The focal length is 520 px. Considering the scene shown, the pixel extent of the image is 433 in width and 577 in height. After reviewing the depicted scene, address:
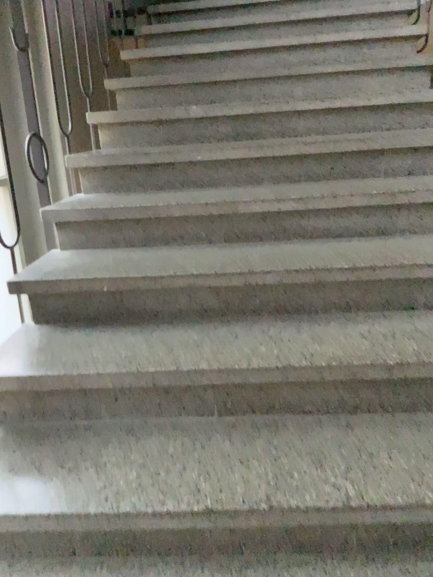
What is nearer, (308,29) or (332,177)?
(332,177)

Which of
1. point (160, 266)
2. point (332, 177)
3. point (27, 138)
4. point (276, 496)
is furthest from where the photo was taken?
point (332, 177)

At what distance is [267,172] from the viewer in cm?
212

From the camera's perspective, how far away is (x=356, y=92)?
233 centimetres

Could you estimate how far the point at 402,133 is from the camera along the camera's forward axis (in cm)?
198

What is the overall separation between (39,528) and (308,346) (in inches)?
30.6

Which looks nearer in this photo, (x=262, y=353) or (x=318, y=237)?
(x=262, y=353)

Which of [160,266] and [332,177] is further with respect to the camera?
[332,177]

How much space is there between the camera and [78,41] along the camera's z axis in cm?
306

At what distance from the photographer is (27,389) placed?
4.62 feet

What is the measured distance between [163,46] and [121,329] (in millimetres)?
2112

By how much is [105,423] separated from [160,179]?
1098 mm

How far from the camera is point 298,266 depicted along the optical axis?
5.20 ft

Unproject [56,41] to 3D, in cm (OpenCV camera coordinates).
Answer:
(-89, -138, 285)

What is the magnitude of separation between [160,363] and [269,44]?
2.05 m

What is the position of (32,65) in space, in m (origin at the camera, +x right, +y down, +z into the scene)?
(-0.66, -0.80, 1.83)

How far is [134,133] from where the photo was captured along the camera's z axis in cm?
236

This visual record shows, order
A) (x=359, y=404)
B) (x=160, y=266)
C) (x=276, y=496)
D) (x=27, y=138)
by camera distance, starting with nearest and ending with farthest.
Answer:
1. (x=276, y=496)
2. (x=359, y=404)
3. (x=160, y=266)
4. (x=27, y=138)

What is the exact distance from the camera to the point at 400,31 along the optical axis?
2.57 m

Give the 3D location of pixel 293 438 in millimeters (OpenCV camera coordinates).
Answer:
(192, 372, 1290)

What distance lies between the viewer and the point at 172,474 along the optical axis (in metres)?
1.17

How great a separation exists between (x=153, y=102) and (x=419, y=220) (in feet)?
4.68

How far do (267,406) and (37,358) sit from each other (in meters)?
0.65
